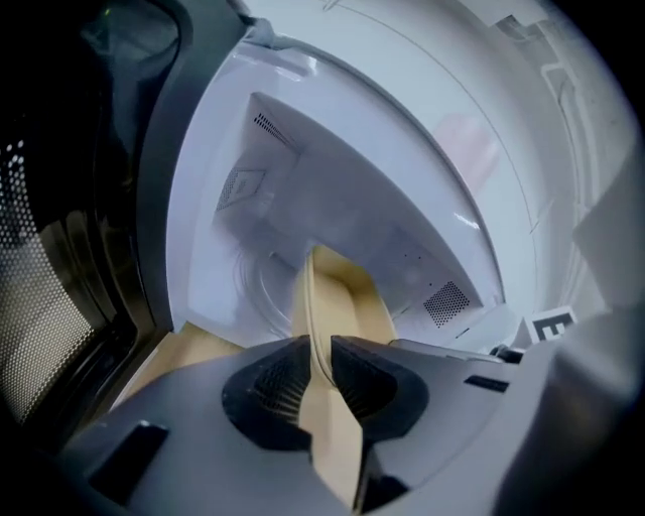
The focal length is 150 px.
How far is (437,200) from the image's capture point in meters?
0.071

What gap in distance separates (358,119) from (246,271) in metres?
0.208

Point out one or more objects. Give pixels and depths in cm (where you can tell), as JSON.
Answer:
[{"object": "glass turntable", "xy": [264, 288]}, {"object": "food container", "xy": [348, 302], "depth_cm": 20.1}]

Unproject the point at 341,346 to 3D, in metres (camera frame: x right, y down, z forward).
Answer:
(0.013, 0.059, 0.093)

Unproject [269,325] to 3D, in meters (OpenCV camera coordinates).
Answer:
(-0.062, 0.078, 0.166)

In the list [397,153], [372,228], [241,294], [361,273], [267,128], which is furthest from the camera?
[372,228]

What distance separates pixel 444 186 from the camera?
66mm

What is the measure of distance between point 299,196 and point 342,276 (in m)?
0.222

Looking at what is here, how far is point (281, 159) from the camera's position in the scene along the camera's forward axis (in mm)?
236

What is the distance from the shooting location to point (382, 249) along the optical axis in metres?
0.375

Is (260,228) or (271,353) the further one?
(260,228)

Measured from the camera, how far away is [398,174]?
6.6cm

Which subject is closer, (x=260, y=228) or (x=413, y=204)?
(x=413, y=204)

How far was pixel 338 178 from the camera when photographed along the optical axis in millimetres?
310

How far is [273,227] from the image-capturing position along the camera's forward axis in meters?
0.347

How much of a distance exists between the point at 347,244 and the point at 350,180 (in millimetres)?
157

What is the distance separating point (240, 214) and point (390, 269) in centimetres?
31.5

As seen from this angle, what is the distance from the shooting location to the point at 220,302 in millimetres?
147
